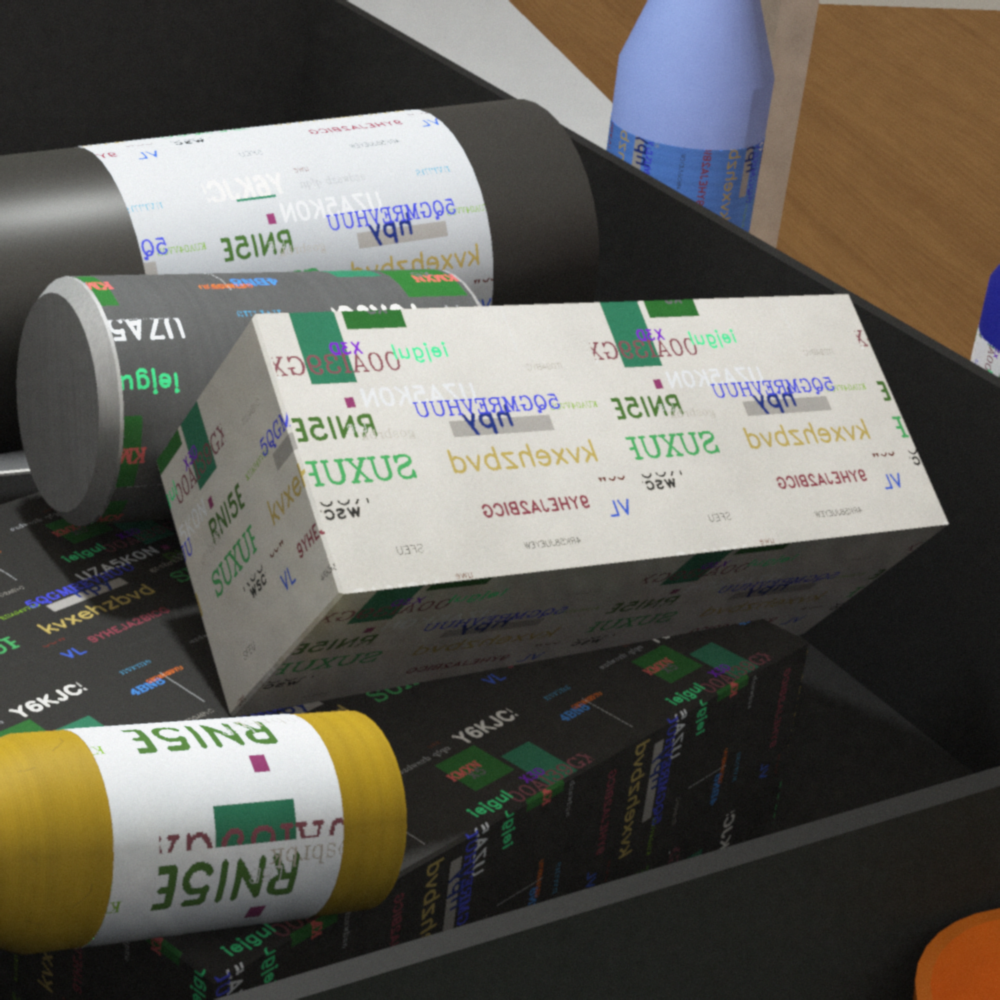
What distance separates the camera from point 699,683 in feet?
1.811

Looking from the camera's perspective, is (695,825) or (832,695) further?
(832,695)

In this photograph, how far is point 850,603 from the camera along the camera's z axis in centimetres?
67.9

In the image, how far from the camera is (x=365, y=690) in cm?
52.9

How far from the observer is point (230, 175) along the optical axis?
63.6cm

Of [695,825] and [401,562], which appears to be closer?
[401,562]

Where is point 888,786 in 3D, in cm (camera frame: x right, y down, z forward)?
(11.5, 8.5, 63.0)

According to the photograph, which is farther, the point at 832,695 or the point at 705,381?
the point at 832,695

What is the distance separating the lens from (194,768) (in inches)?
16.24

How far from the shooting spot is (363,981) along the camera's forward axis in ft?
1.153

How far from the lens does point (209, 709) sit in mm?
517

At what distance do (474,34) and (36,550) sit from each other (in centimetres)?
83.7

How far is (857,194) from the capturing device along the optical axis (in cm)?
415.0

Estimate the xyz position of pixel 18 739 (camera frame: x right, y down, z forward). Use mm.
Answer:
(-92, 46, 405)

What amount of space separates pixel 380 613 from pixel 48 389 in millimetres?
136

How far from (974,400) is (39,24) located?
45.1cm

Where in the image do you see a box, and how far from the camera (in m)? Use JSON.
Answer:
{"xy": [531, 485], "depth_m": 0.501}

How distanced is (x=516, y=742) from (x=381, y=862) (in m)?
0.092
